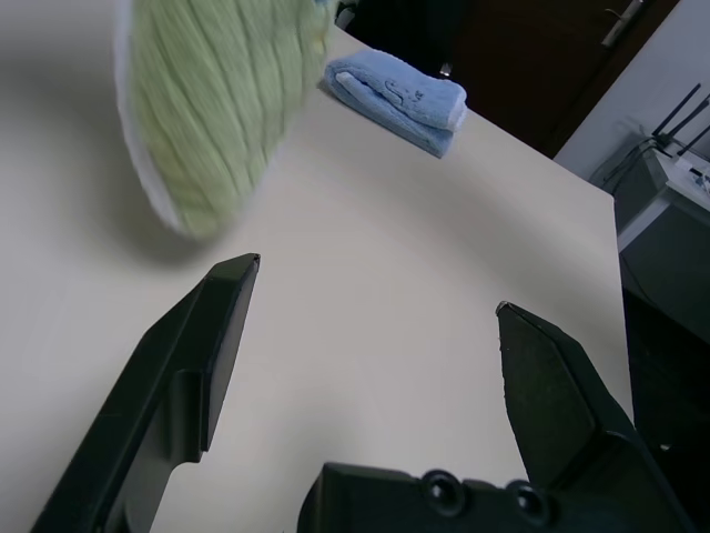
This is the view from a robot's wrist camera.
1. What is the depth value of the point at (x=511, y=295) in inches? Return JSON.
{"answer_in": 14.5}
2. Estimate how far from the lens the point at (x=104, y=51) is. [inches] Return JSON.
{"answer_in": 15.6}
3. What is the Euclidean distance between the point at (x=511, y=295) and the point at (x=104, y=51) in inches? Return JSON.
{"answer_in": 16.7}
